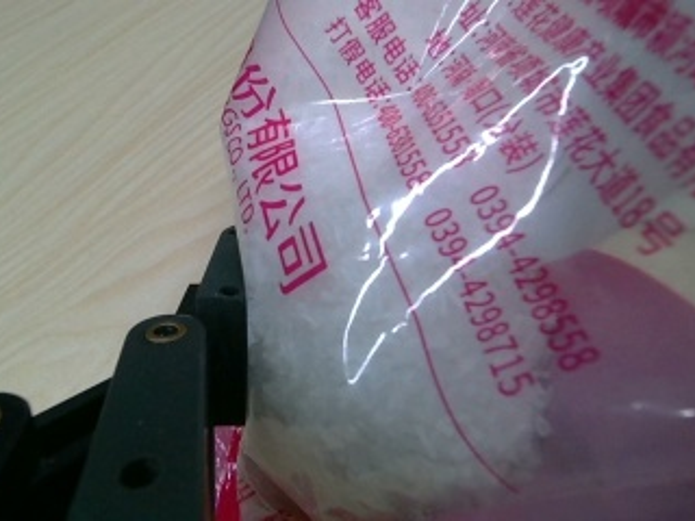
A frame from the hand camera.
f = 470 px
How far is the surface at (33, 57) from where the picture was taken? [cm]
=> 28.2 centimeters
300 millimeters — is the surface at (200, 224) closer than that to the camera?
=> yes
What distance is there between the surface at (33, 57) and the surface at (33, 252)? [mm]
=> 162 millimeters
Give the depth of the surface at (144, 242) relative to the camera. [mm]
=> 197 millimeters
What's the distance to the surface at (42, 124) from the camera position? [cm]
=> 24.5 centimeters
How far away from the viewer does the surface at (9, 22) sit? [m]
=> 0.307 meters
